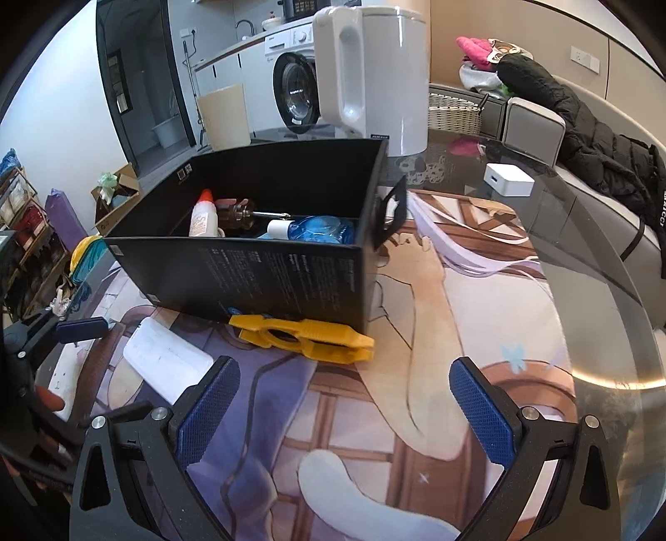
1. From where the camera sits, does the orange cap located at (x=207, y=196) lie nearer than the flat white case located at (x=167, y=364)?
no
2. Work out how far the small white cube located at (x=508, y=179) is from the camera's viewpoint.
Approximately 0.226 m.
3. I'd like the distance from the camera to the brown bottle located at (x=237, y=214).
The depth is 0.195 m.
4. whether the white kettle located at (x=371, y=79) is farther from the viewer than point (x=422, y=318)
yes
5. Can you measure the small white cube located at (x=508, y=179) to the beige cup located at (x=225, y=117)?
It's about 0.410 m.
